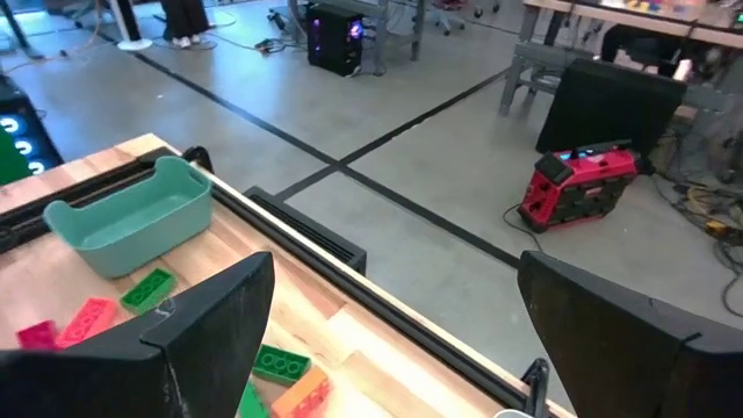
**Is the orange block @ [316, 389] higher or lower than the gripper's aim point in the wrist camera, and by what distance, in inches?**
Down: 10.9 inches.

**How much more must the gripper move forward for its fingers to be level with the green block @ [282, 366], in inches?**
10.0 inches.

**does the gripper need to shift right to line up with the orange block @ [316, 389]**
No.

**Sideways move to line up with the green block @ [282, 366], please. [inches]**
Left: 4.5 inches.

**What's the camera's distance to the orange block @ [316, 389], in inches?**
16.2 inches.

**In image space from the wrist cam, does the gripper go up or down toward the green block @ [282, 366]?**
Down.

